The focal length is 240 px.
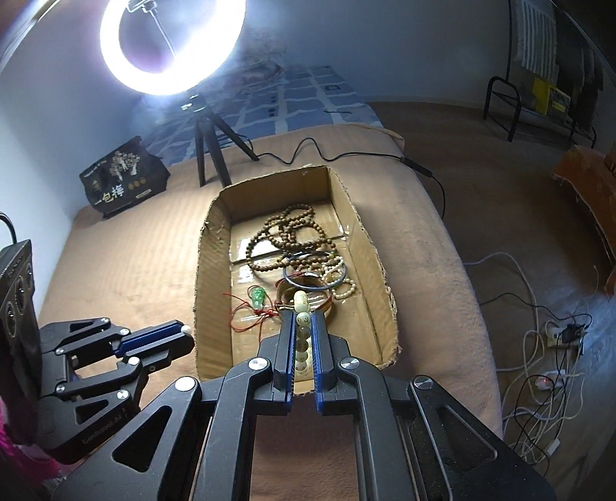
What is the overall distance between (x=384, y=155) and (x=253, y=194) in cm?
26.1

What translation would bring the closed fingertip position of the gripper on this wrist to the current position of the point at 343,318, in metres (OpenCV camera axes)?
(0.041, 0.028, 0.110)

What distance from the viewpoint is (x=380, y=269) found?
8.01 inches

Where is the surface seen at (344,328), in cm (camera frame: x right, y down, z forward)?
(4.3, 7.4, 23.3)

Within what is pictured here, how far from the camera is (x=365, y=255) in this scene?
0.234 m

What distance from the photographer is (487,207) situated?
2.317 feet

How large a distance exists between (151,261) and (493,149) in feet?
5.154

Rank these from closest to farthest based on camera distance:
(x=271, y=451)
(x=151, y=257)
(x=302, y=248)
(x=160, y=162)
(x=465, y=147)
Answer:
1. (x=271, y=451)
2. (x=302, y=248)
3. (x=151, y=257)
4. (x=160, y=162)
5. (x=465, y=147)

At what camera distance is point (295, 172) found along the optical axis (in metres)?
0.309

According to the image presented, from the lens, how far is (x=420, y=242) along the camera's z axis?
11.33 inches

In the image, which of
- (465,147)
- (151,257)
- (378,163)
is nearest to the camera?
(151,257)

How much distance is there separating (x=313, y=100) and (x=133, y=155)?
59.6 cm

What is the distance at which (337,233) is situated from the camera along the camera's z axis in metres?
0.304

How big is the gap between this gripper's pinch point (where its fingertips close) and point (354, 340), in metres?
0.118

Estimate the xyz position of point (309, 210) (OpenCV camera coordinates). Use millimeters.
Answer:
(8, -63, 325)

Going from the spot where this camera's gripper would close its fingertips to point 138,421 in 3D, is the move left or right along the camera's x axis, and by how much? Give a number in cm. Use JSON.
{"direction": "left", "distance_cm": 5.0}

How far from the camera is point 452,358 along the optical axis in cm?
19.8

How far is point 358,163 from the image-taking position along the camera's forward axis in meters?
0.402

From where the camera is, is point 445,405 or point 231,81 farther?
point 231,81

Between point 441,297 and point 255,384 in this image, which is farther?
point 441,297

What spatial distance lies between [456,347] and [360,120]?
55.3cm

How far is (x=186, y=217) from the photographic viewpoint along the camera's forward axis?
0.399m

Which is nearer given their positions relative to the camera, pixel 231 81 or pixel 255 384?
pixel 255 384

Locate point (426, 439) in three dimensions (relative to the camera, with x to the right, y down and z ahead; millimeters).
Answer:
(34, 50, 43)

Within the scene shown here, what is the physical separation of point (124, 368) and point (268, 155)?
0.460 meters

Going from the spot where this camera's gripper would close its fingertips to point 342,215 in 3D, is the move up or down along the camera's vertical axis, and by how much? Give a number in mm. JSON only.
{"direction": "up", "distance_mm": 88}

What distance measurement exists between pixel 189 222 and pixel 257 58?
34.64 inches
